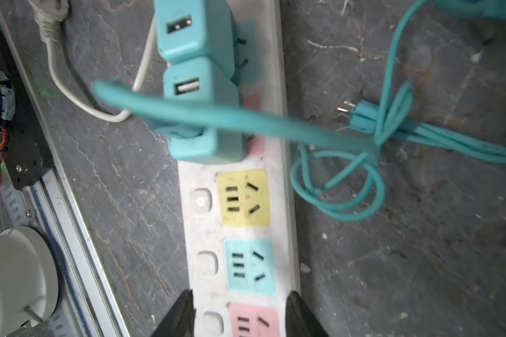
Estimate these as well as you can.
**Question:** What's the sideways direction that gets the gripper clear of the white power strip?
**Answer:** left

**Question:** If the gripper's fingertips can go 1 in, is the yellow socket too far away to reach in a straight line?
**Answer:** yes

